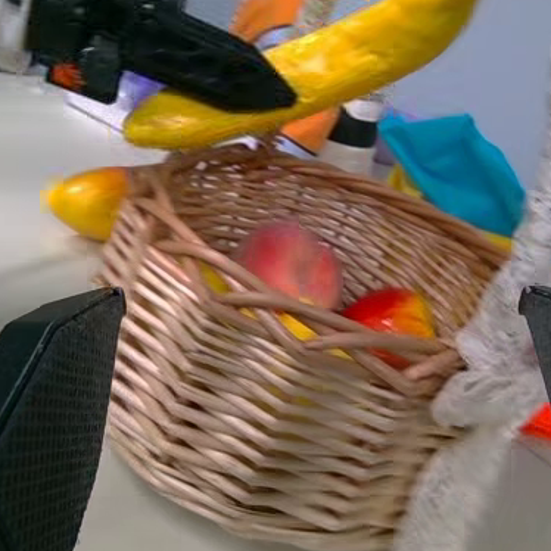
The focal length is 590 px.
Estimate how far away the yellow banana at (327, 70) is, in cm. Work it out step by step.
Actual size: about 3.0 cm
Endpoints: (311, 34), (341, 101)
Size in the image = sqrt((341 - 311)^2 + (101 - 34)^2) = 73 px
Distance = focal length * actual size / size in the image = 590 * 3.0 / 73 = 24.2 cm
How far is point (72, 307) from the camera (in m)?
0.086
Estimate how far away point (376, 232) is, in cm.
35.1
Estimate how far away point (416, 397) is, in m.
0.192
